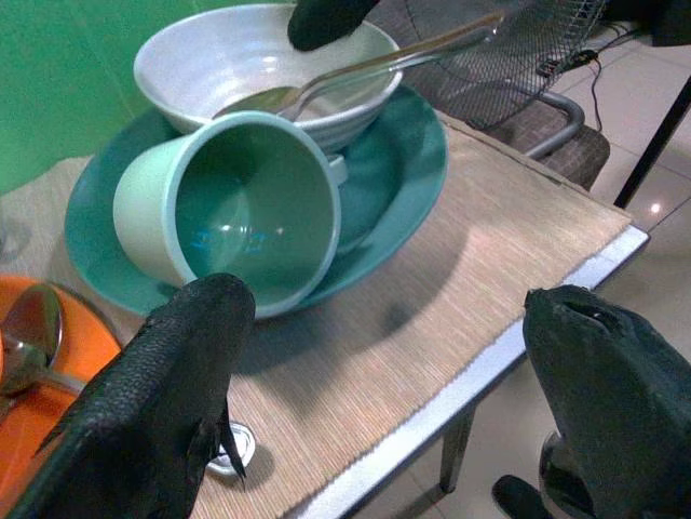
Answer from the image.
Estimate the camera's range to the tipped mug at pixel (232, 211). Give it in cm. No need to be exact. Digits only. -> 23
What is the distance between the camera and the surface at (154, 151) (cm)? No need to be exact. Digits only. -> 19
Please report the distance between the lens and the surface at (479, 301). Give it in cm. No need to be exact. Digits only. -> 22
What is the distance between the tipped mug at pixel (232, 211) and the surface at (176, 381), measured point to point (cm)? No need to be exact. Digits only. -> 17
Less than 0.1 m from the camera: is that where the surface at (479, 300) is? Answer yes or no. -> No
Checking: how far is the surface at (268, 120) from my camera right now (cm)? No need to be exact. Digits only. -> 17
